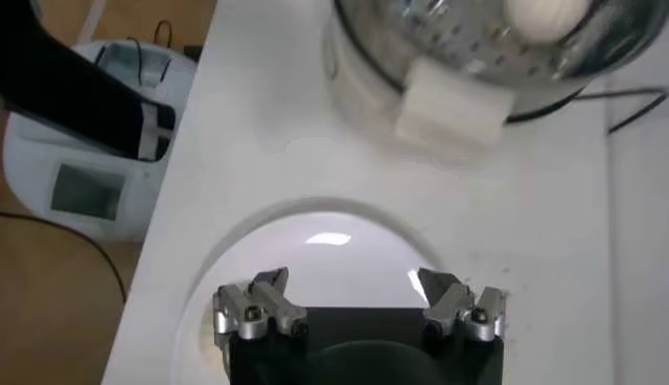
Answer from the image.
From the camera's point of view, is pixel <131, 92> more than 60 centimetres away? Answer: yes
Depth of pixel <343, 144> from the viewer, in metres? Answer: 0.456 metres
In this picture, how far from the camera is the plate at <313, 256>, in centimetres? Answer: 40.9 centimetres
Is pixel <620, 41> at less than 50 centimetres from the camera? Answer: yes
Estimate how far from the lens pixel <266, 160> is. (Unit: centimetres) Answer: 44.0 centimetres
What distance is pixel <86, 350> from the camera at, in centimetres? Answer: 104.2 centimetres
